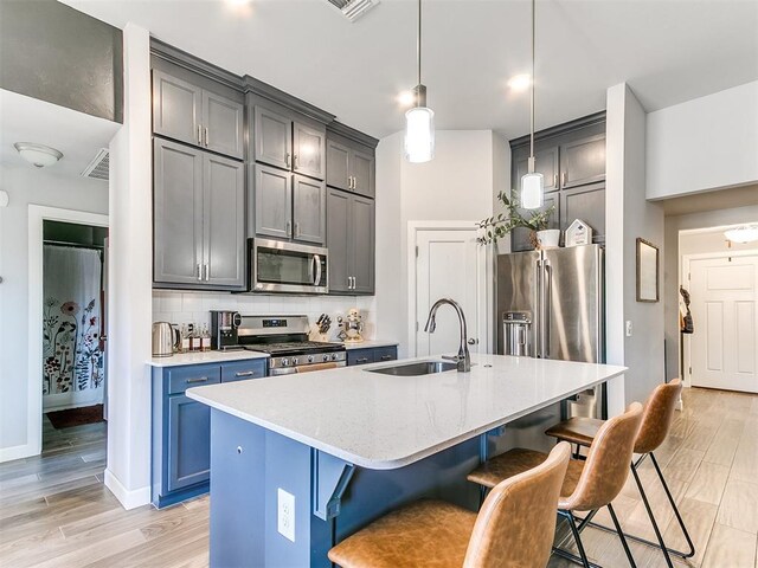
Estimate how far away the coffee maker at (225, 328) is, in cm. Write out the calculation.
Opposite edges: (225, 310), (225, 349)
Physical size ≈ 29.8 cm
Size in pixels = 349 - 310 = 39 px
Focal length ≈ 430 px
Depth = focal length * physical size / size in pixels = 430 * 29.8 / 39 = 328.6 cm
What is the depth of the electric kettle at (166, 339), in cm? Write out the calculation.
Opposite edges: (165, 321), (165, 356)
Physical size ≈ 23.0 cm
Size in pixels = 356 - 321 = 35 px
Depth = focal length * physical size / size in pixels = 430 * 23.0 / 35 = 282.6 cm
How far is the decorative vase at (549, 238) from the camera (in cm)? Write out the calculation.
Opposite edges: (536, 238), (559, 238)
Physical size ≈ 21.1 cm
Size in pixels = 559 - 536 = 23 px
Depth = focal length * physical size / size in pixels = 430 * 21.1 / 23 = 394.5 cm
